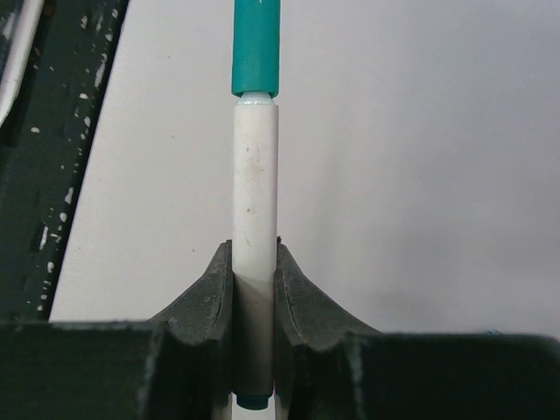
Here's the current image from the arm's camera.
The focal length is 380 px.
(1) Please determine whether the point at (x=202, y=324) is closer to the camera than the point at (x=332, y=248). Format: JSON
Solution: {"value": true}
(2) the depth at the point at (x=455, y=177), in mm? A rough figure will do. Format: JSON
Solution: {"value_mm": 319}
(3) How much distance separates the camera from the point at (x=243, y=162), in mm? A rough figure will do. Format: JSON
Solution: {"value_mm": 102}
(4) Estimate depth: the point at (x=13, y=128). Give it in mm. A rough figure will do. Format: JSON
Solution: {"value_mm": 237}
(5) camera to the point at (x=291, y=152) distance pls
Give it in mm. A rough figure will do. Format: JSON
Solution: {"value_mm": 286}
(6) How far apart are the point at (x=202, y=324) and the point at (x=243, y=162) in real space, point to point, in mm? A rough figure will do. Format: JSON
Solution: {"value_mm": 45}
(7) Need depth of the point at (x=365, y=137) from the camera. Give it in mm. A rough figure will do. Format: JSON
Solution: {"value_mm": 302}
